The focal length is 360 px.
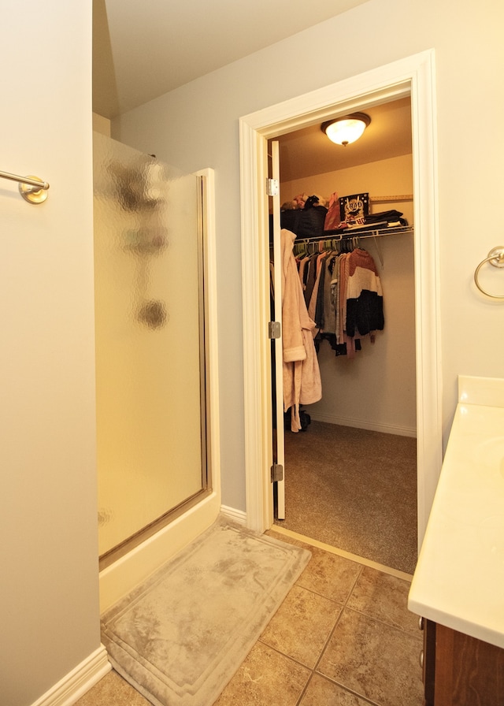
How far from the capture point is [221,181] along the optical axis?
1.89m

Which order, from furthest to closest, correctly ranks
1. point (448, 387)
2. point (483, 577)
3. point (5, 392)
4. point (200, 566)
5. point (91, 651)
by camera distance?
1. point (200, 566)
2. point (448, 387)
3. point (91, 651)
4. point (5, 392)
5. point (483, 577)

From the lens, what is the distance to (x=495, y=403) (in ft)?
4.27

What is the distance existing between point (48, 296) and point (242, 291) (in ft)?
3.27

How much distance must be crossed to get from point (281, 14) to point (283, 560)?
2.37 metres

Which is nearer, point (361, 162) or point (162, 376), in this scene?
point (162, 376)

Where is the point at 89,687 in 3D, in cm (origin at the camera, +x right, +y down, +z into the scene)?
(-50, 104, 113)

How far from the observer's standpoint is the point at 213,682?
1129 mm

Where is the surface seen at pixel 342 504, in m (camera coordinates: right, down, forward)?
(0.54, 0.91, 2.18)

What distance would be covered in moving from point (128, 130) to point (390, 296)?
2420 mm

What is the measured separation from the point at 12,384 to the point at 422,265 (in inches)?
55.5

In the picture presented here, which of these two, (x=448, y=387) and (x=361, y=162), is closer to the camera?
(x=448, y=387)

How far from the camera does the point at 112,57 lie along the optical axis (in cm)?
178

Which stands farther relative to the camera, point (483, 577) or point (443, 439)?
point (443, 439)

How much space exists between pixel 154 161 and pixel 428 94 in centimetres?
113

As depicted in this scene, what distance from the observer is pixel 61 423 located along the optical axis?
1.05m

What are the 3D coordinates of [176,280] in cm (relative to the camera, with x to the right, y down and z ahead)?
(-37, -36, 179)

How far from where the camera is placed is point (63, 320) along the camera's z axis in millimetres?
1046

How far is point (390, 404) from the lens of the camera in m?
3.36

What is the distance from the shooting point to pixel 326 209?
3.21 meters

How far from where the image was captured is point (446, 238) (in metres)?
1.36

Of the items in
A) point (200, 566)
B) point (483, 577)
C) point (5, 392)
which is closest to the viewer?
point (483, 577)

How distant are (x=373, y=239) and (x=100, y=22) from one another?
248cm
